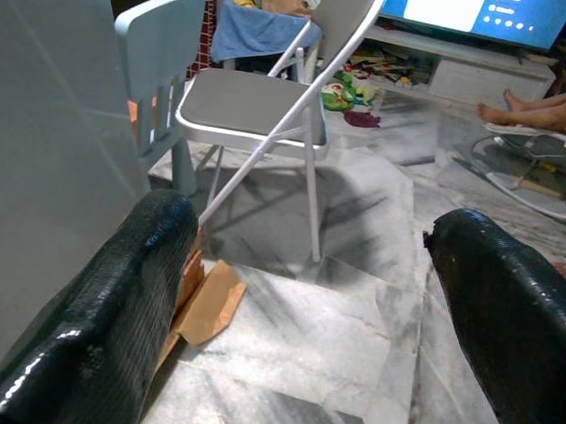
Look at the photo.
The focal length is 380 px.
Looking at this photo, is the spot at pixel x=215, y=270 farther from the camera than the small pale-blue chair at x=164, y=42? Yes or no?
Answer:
yes
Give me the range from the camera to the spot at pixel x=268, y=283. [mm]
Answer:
I'd say 1015 millimeters.
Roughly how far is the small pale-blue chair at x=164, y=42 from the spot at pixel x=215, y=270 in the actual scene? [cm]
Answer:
approx 53.9 centimeters
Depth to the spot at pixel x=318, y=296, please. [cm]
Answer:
Estimated at 100.9 centimeters.
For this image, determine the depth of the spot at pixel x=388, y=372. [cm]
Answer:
The camera is 88.8 centimeters from the spot at pixel x=388, y=372.
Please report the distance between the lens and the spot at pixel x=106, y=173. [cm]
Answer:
61.5 centimeters from the camera.
